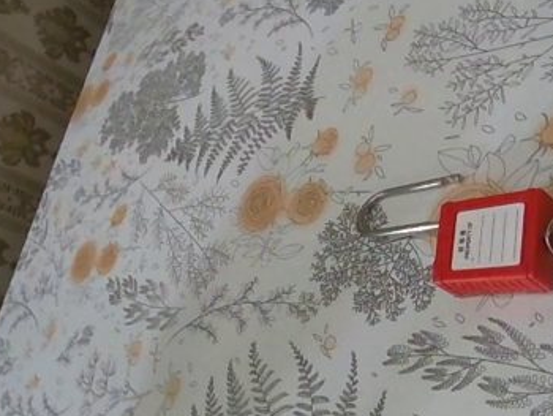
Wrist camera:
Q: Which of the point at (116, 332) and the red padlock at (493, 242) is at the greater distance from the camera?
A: The point at (116, 332).
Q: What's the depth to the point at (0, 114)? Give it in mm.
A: About 712 mm.
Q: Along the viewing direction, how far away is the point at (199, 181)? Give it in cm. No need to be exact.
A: About 46 cm.
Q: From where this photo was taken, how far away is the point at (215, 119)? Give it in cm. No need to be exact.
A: About 48 cm.
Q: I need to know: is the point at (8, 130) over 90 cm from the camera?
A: No.
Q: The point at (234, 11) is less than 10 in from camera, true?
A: No.
